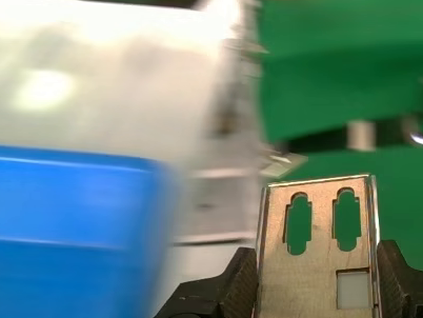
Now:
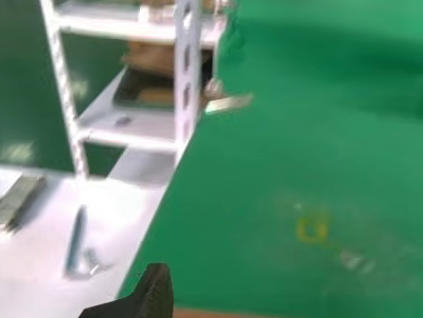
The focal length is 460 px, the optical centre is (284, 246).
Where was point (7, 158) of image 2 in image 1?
hidden
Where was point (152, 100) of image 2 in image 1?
hidden
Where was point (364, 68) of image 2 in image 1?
[387, 75]
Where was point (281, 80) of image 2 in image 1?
[313, 102]
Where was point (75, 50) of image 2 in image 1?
hidden
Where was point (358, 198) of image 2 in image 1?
[407, 241]
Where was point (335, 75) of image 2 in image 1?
[361, 86]
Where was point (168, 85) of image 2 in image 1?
hidden
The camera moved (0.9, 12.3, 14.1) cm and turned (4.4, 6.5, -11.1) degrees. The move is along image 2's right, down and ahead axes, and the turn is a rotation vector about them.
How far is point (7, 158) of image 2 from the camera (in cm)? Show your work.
In image 1: hidden, so can't triangulate
Depth ≈ 183.2 cm
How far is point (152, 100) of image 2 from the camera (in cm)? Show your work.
In image 1: hidden, so can't triangulate
Depth ≈ 160.0 cm
